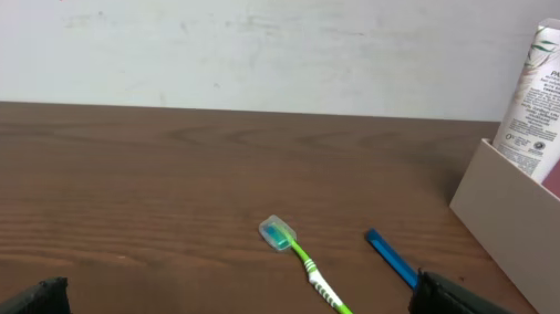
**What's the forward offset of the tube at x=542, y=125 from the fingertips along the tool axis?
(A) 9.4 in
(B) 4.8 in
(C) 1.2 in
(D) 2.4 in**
(A)

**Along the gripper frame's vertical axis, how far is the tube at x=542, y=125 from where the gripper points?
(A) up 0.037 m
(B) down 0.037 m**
(B)

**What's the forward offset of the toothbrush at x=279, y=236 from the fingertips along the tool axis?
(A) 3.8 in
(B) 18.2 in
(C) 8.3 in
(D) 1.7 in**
(C)

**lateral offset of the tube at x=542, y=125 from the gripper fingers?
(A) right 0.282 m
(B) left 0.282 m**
(A)

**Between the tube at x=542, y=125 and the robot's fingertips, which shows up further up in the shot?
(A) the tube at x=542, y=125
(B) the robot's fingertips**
(A)

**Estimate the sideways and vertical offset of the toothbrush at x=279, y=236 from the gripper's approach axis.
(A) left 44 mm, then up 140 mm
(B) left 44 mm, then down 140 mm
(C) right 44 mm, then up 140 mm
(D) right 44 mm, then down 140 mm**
(D)

